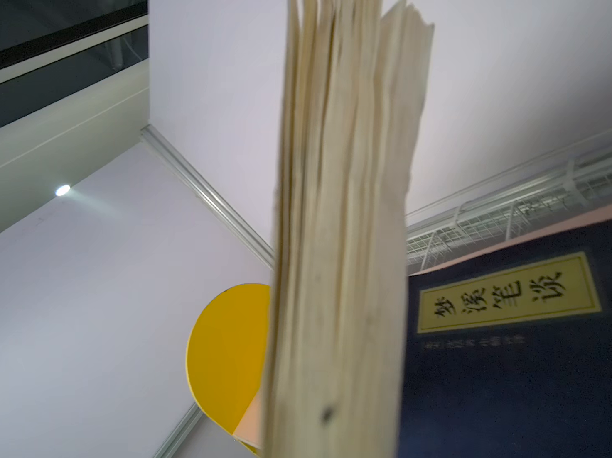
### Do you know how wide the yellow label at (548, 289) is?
I'd estimate 2.8 cm.

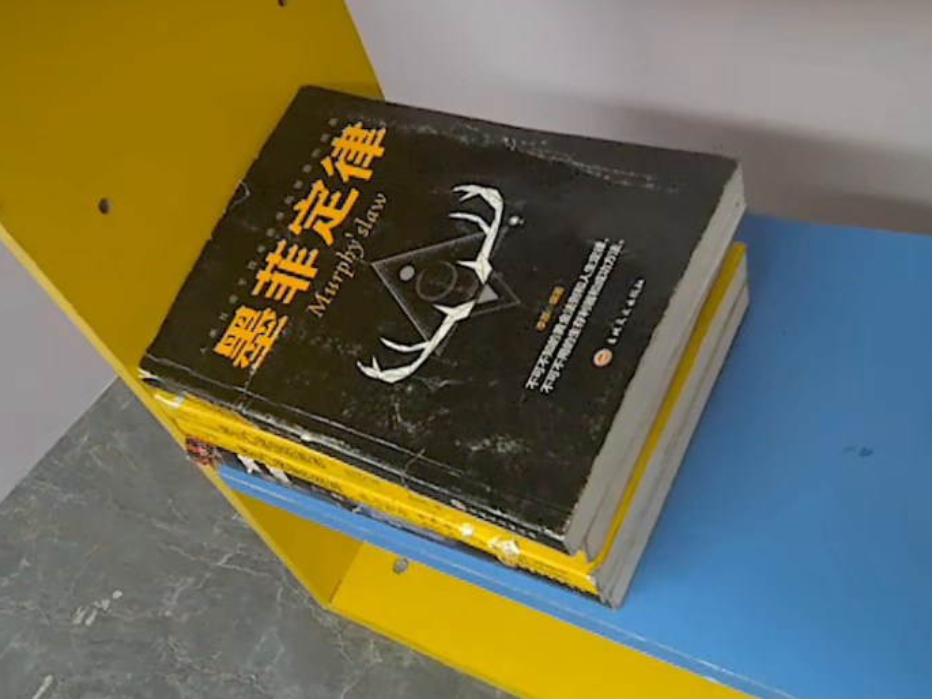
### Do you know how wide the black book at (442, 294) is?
I'd estimate 14.8 cm.

